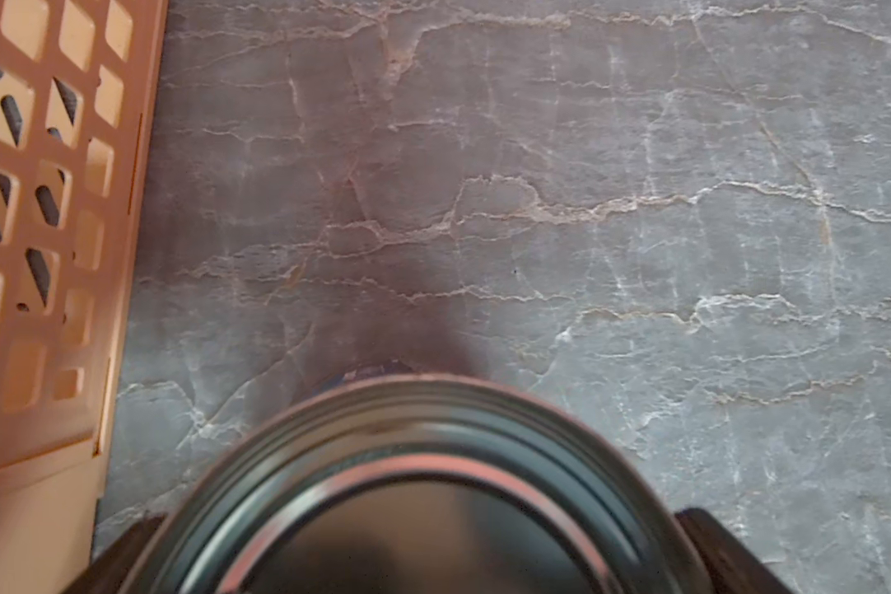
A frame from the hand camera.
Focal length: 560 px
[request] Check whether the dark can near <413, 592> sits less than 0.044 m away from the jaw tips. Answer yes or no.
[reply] Yes
